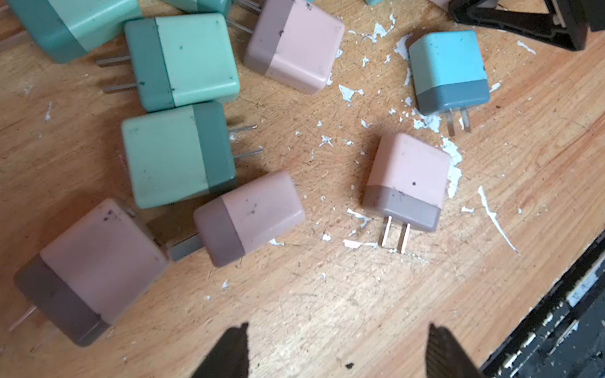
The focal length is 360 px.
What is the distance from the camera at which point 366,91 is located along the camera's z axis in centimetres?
22.2

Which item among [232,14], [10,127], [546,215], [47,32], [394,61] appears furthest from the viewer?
[546,215]

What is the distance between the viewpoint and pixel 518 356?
0.830ft

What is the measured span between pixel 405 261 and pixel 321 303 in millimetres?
58

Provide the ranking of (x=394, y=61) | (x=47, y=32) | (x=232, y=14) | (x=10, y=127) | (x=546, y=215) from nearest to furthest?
(x=47, y=32) < (x=10, y=127) < (x=232, y=14) < (x=394, y=61) < (x=546, y=215)

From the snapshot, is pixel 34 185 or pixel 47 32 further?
pixel 34 185

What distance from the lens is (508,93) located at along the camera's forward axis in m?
0.25

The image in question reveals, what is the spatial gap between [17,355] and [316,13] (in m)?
0.21

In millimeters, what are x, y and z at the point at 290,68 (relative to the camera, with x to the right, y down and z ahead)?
(-6, -60, 186)

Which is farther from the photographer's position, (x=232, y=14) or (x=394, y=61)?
(x=394, y=61)

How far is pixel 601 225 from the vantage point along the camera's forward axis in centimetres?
27.0

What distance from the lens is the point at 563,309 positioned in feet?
0.86

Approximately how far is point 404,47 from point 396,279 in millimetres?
141

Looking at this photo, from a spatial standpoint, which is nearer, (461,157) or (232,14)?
(232,14)

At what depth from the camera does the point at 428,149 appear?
20.4 cm

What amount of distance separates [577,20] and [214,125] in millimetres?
196

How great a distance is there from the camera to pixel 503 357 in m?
0.25

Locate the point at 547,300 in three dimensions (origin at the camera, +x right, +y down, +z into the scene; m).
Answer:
(0.181, 0.076, 0.262)

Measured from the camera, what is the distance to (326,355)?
21.7cm

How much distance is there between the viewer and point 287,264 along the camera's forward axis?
211mm

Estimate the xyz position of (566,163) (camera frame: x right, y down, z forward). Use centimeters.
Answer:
(20.4, -1.9, 26.2)

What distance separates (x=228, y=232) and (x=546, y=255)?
0.23m

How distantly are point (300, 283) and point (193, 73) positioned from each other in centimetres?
12.1
